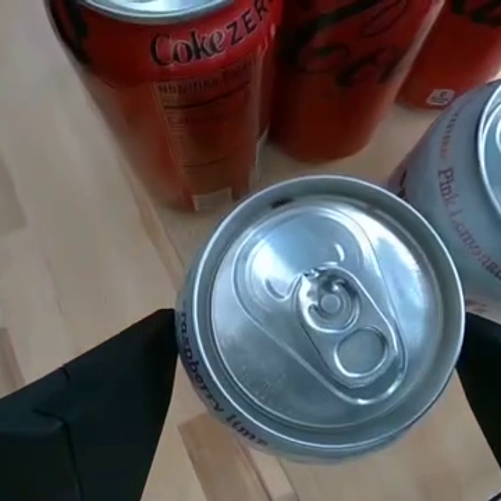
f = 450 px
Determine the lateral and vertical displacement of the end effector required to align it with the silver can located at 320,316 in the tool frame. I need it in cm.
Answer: 0.3 to the left and 1.2 up
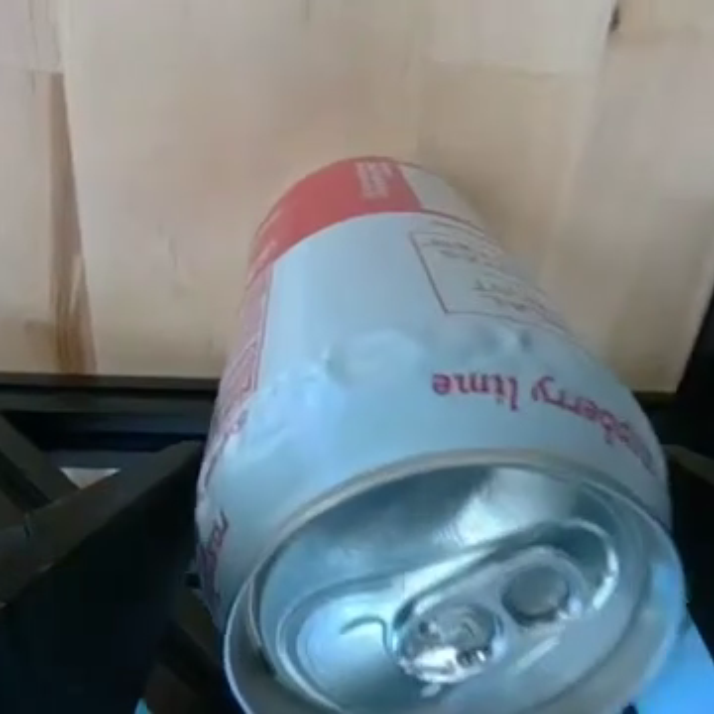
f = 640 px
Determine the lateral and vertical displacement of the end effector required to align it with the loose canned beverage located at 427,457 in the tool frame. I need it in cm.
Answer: 0.4 to the left and 2.3 up
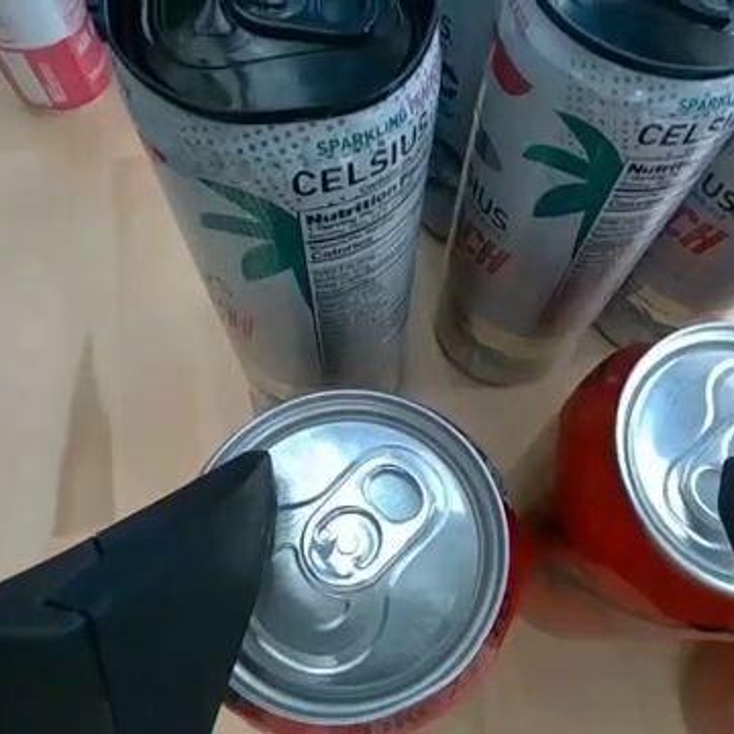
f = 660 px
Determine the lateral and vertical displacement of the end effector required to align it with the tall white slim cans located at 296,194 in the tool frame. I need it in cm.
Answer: 3.7 to the left and 4.4 up
